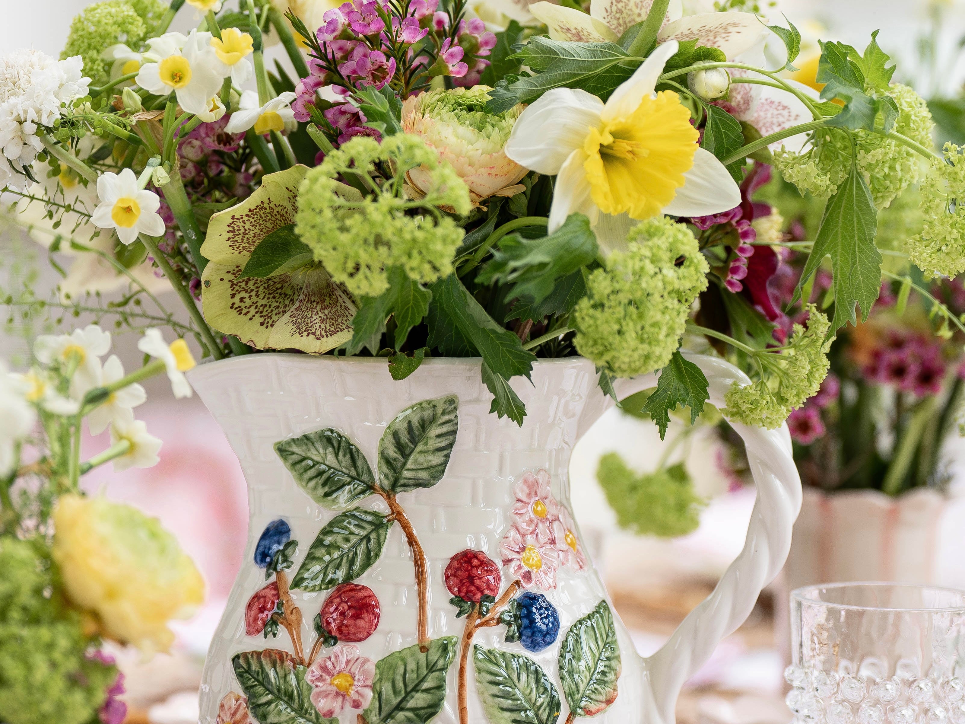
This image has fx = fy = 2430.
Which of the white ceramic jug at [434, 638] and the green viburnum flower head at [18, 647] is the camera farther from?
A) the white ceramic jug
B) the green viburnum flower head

A

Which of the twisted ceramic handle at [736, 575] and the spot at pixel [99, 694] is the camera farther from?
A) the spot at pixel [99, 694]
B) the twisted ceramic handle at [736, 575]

B

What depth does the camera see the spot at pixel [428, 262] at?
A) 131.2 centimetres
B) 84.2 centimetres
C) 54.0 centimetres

B

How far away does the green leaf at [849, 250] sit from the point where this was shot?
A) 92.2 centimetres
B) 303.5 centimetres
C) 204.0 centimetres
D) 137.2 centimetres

A

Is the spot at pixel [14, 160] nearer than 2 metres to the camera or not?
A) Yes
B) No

A

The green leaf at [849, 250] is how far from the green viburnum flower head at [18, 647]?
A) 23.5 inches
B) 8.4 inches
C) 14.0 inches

C

